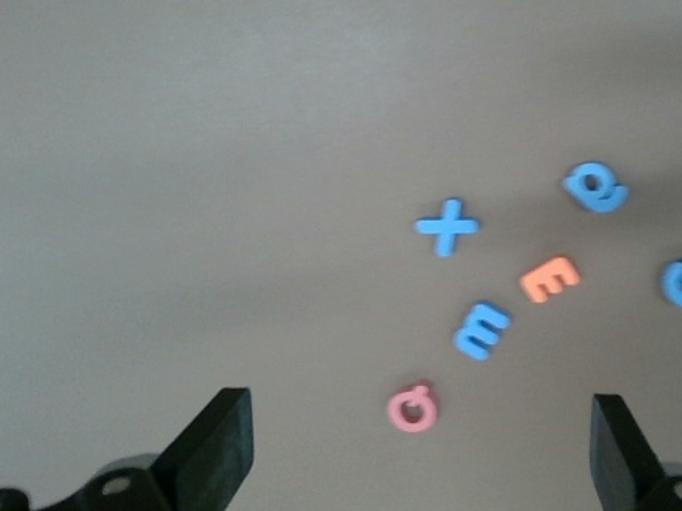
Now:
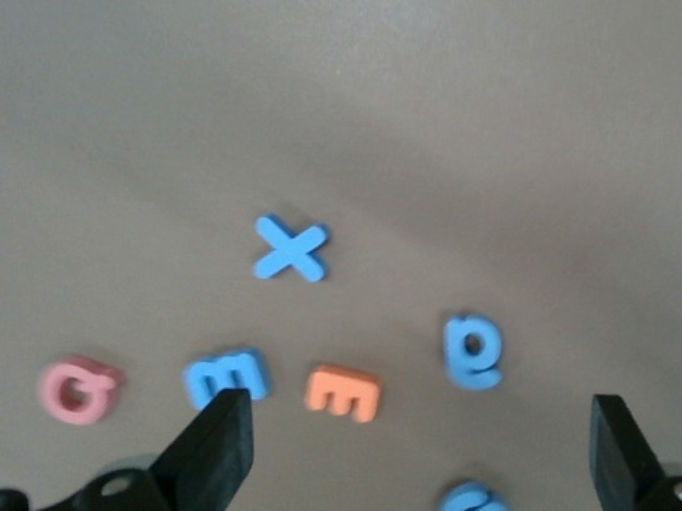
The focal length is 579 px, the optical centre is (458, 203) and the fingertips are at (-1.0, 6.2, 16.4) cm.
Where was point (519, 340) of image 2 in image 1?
[616, 157]
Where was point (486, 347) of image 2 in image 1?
[601, 178]
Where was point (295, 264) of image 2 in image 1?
[458, 231]
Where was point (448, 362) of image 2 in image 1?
[588, 205]
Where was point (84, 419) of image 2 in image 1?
[428, 421]
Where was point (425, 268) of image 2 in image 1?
[526, 168]
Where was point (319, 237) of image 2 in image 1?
[456, 205]
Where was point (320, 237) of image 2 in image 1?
[457, 204]
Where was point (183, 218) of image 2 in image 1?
[378, 262]
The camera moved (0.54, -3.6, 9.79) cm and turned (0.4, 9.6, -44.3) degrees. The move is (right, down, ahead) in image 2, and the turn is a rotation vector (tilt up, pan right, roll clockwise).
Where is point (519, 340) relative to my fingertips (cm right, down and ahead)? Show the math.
In image 1: (616, 157)
Lens distortion: small
With the camera's turn undone = (616, 157) rotated by (-0.4, -9.6, 44.3) degrees = (511, 247)
Parallax in y = 247 − 340 = -93 px
Pixels from centre = 247 − 203 = 44 px
Depth = (focal length × move down − pixels from centre × move ahead) ÷ parallax = (579 × (-3.6) − 44 × 9.79) ÷ (-93) = (-2084.4 − 430.76) ÷ (-93) = -2515.16 ÷ (-93) = 27.0 cm
Right of the camera = (x − centre x) × depth ÷ focal length = (519 − 458) × 27.0 ÷ 579 = 2.8 cm
Down from the camera = (y − centre y) × depth ÷ focal length = (340 − 203) × 27.0 ÷ 579 = 6.4 cm
From the fingertips = (right, down, depth) − fingertips = (2.8, 6.4, 27.0) − (-1.0, 6.2, 16.4) = (3.8, 0.2, 10.6) cm
Would closing now pinch that exact spot? no
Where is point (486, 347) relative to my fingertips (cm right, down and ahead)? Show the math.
In image 1: (601, 178)
Lens distortion: small
With the camera's turn undone = (601, 178) rotated by (-0.4, -9.6, 44.3) degrees = (486, 251)
Parallax in y = 251 − 347 = -96 px
Pixels from centre = 251 − 203 = 48 px
Depth = (focal length × move down − pixels from centre × move ahead) ÷ parallax = (579 × (-3.6) − 48 × 9.79) ÷ (-96) = (-2084.4 − 469.92) ÷ (-96) = -2554.32 ÷ (-96) = 26.6 cm
Right of the camera = (x − centre x) × depth ÷ focal length = (486 − 458) × 26.6 ÷ 579 = 1.3 cm
Down from the camera = (y − centre y) × depth ÷ focal length = (347 − 203) × 26.6 ÷ 579 = 6.6 cm
From the fingertips = (right, down, depth) − fingertips = (1.3, 6.6, 26.6) − (-1.0, 6.2, 16.4) = (2.3, 0.4, 10.2) cm
Would closing now pinch that exact spot? no
